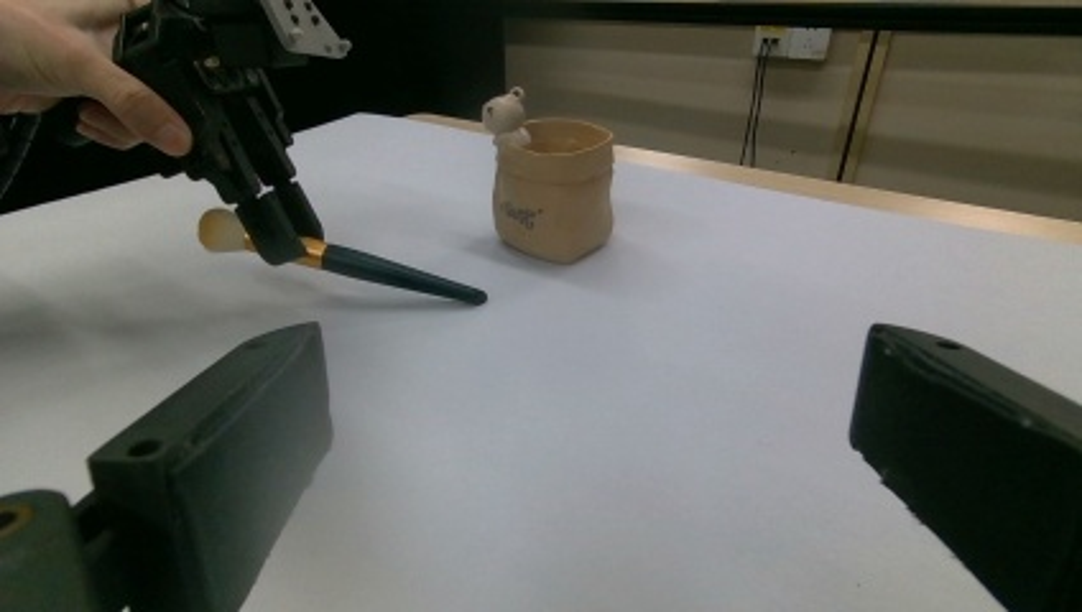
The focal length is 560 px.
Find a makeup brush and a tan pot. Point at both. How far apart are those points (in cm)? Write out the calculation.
Makeup brush: at (223, 235), depth ≈ 31.1 cm
Tan pot: at (555, 172), depth ≈ 33.4 cm
Gap in the image plane ≈ 19.3 cm
Depth gap = 33.4 − 31.1 = 2.3 cm
Total distance = √(gap in the image plane² + depth gap²) = √(19.3² + 2.3²) = 19.4 cm
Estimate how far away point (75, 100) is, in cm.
28.5
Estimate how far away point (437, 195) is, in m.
0.485
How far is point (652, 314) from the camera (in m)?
0.316
